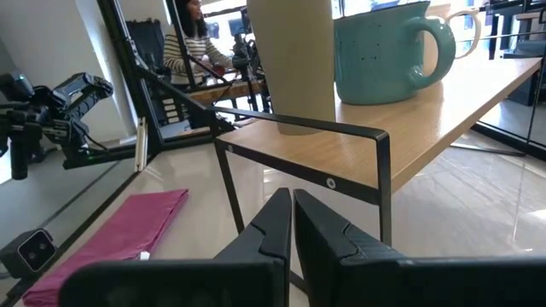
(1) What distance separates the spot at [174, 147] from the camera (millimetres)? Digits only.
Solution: 762
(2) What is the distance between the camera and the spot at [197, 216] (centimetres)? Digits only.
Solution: 43.5
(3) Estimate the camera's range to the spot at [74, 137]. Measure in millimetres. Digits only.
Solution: 748
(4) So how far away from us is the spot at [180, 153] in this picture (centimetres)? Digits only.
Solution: 73.0
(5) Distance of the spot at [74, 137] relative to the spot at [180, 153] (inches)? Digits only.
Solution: 11.8
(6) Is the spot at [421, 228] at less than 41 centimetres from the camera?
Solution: Yep.
